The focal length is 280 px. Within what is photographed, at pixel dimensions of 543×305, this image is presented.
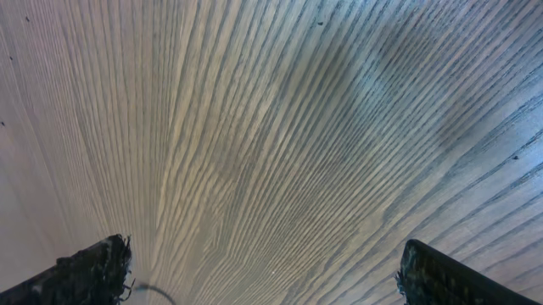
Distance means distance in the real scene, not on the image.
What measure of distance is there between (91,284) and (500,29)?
0.532 ft

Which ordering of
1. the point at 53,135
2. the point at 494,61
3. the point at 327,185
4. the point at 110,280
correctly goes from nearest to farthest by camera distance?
1. the point at 110,280
2. the point at 494,61
3. the point at 327,185
4. the point at 53,135

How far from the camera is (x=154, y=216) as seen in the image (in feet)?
1.07

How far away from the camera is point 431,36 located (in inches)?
4.50

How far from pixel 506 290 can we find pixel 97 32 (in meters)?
0.27

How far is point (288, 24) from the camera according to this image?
139 mm

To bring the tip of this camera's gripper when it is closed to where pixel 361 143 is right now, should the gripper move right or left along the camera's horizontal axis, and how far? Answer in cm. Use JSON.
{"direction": "right", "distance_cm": 5.2}

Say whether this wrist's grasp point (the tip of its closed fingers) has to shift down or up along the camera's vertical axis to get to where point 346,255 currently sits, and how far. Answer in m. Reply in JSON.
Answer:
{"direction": "down", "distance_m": 0.044}

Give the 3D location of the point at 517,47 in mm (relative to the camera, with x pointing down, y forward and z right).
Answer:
(-40, 104, 94)

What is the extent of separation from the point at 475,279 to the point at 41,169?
0.56 m

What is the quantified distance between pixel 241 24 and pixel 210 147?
9.8 centimetres

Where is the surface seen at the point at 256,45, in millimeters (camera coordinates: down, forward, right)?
(-59, 153, -7)

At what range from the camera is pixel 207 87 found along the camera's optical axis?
0.19 m

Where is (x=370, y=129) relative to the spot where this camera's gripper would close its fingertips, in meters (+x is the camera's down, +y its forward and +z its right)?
(-0.047, 0.053, 0.054)

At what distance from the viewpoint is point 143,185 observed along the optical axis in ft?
0.99

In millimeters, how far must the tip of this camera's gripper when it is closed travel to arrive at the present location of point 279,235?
143

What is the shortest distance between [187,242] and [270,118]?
21.9cm

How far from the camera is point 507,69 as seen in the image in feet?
0.36

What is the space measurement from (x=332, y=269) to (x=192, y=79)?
18.3 centimetres

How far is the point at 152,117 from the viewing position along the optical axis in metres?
0.23

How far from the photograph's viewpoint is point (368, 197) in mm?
171

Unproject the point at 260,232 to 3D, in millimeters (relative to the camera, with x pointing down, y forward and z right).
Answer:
(72, 243, -7)

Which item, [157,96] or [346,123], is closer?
[346,123]

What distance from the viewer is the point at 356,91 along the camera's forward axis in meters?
0.14

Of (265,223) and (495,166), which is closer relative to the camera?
(495,166)

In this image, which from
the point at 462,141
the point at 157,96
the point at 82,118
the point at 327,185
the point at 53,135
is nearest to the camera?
the point at 462,141

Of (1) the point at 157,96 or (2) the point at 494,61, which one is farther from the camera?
(1) the point at 157,96
